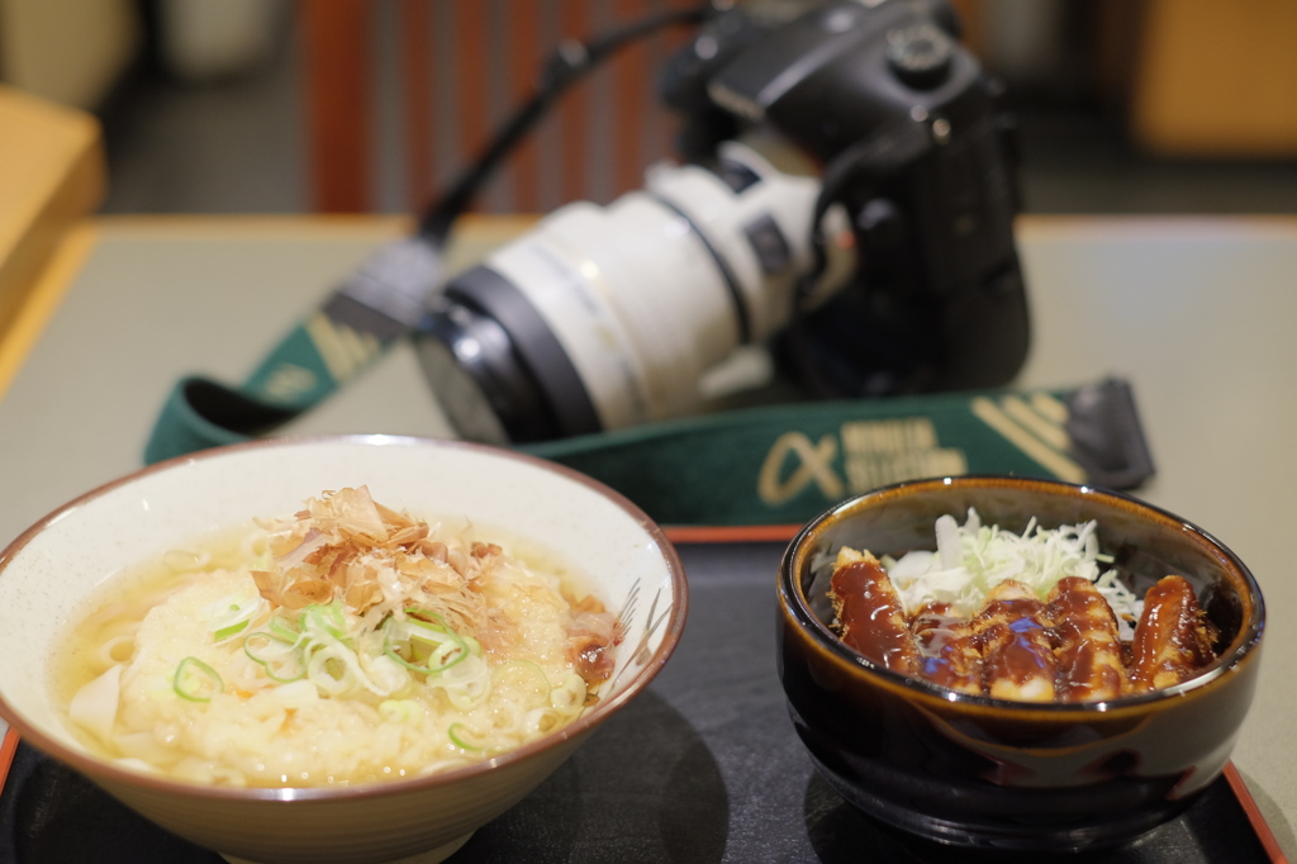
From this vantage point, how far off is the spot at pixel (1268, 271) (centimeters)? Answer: 92.0 cm
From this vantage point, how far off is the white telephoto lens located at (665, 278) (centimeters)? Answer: 74.7 cm
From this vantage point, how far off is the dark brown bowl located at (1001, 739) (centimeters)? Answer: 44.4 cm
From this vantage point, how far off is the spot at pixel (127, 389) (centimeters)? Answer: 79.3 cm
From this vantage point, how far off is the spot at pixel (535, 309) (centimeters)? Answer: 72.3 cm
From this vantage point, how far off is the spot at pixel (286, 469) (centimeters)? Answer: 56.8 cm
